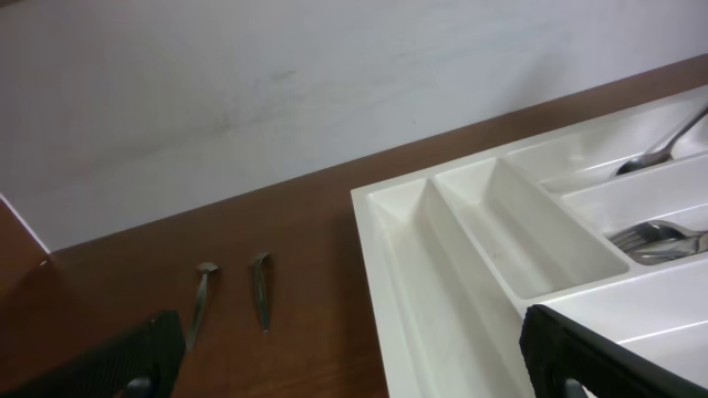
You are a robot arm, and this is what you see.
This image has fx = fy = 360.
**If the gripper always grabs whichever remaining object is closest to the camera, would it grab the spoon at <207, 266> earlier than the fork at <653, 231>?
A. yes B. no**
B. no

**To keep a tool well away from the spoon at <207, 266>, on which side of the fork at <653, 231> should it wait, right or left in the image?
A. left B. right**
B. right

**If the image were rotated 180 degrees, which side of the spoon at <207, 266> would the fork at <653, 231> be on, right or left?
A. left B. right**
A. left

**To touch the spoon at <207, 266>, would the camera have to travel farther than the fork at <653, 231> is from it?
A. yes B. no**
A. yes

